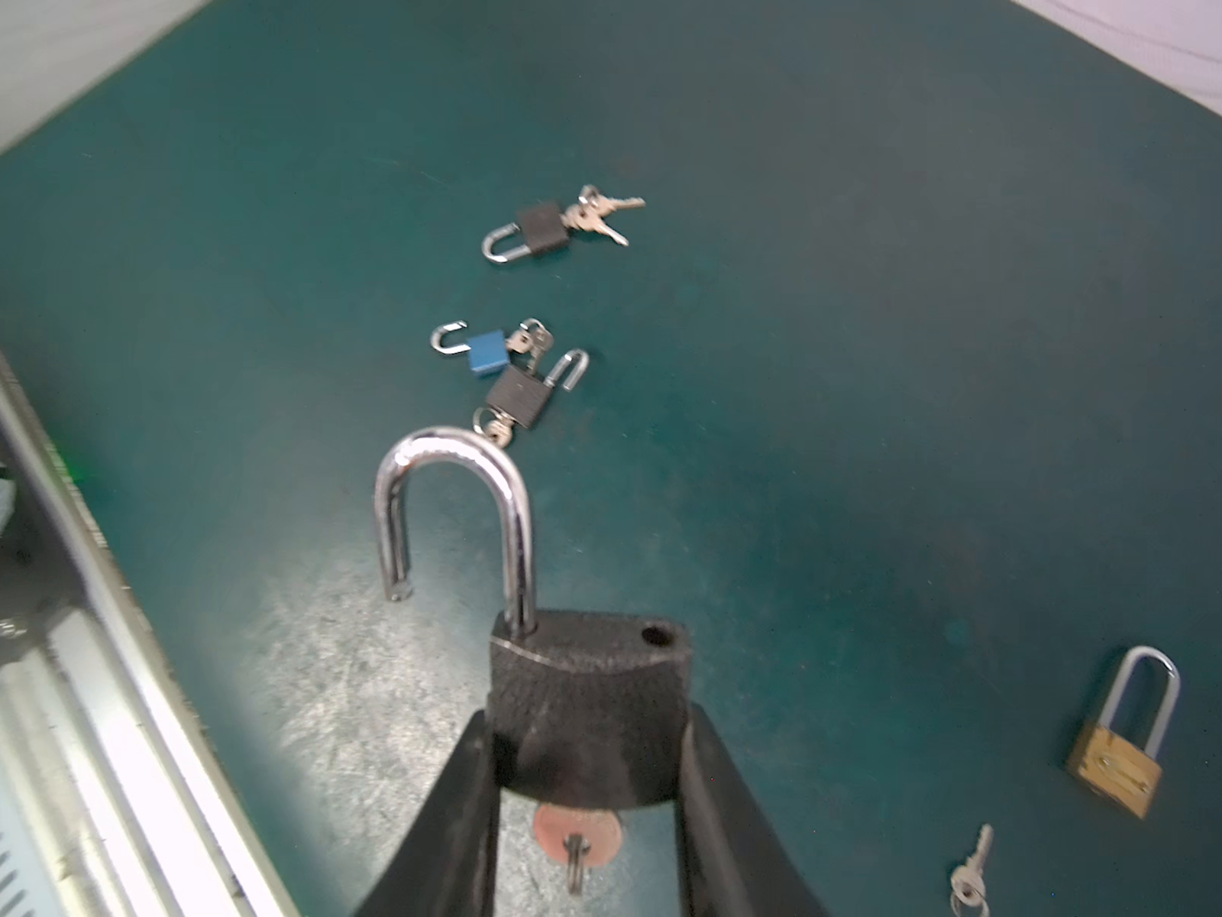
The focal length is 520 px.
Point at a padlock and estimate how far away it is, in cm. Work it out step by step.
Location: (1107, 762)
Endpoints: (1103, 794), (1169, 658)
Apparent size = √((1169 − 1103)² + (794 − 658)²) = 151 px
Physical size ≈ 7.7 cm
Distance = focal length × physical size ÷ apparent size = 520 × 7.7 ÷ 151 = 26.5 cm
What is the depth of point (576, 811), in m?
0.085
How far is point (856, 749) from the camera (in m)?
0.262
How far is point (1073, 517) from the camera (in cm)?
28.4
